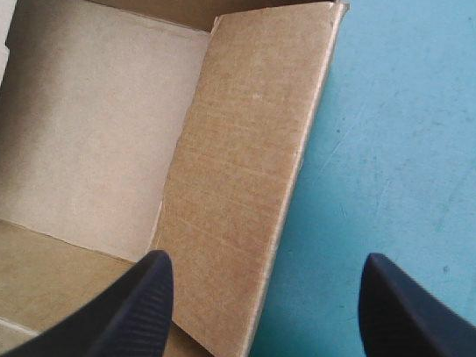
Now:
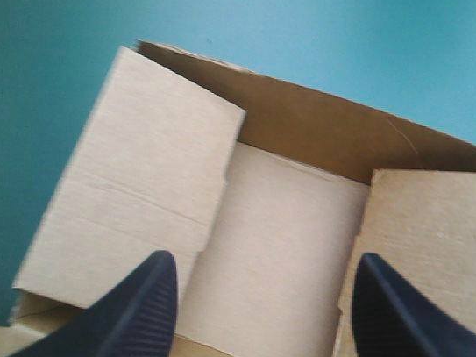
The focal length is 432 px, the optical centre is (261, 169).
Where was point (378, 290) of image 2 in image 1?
on the gripper
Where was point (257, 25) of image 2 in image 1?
out of view
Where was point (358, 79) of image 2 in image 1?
out of view
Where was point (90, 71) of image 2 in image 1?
out of view
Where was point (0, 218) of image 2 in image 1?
hidden
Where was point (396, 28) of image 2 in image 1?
out of view
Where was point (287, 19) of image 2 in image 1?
out of view
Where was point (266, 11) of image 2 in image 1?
out of view
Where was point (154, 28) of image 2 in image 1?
out of view
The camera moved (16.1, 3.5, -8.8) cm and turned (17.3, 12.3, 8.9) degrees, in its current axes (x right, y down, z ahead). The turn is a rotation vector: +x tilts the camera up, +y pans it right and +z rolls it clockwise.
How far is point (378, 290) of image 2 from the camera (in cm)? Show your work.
In image 1: it moves with the camera, so can't triangulate
Depth ≈ 9.9 cm
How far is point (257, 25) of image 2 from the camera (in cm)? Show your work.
In image 1: out of view, so can't triangulate
Depth ≈ 46.6 cm
